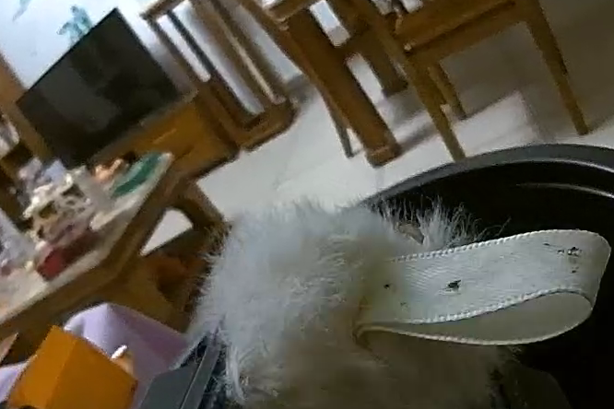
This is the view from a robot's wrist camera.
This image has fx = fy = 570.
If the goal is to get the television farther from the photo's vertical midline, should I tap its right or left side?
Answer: right
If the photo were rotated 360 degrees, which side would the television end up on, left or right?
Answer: left
